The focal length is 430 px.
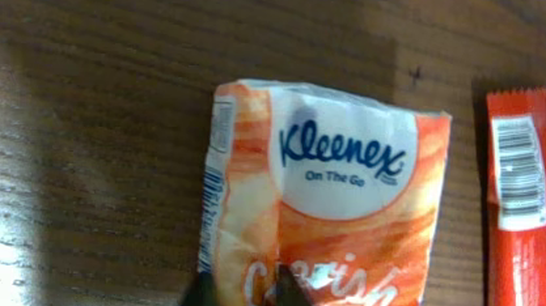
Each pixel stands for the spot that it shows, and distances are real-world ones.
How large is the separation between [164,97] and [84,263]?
0.146ft

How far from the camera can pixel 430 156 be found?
0.10m

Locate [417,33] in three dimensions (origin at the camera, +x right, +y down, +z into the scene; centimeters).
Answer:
(4.1, -3.4, 12.4)

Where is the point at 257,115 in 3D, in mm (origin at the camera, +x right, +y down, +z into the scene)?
(-3, -8, 89)

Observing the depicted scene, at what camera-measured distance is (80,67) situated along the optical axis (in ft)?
0.31

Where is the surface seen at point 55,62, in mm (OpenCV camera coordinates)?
(-49, -21, 92)

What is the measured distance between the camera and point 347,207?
0.321 ft

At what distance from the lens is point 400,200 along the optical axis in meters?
0.10

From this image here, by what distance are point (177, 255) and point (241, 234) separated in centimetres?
2.8

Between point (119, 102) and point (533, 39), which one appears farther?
point (533, 39)

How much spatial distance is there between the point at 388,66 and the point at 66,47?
84 mm

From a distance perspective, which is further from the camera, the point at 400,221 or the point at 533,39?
the point at 533,39

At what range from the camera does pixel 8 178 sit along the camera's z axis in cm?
9.1

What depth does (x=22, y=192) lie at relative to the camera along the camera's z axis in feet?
0.30

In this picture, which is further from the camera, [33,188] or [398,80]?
[398,80]

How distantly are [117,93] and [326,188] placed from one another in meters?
0.05

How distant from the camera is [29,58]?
0.295ft

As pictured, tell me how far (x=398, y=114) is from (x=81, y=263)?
0.08m

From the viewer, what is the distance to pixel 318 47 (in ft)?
0.37

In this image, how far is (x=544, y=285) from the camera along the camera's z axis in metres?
0.13

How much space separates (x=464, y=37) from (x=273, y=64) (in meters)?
0.06
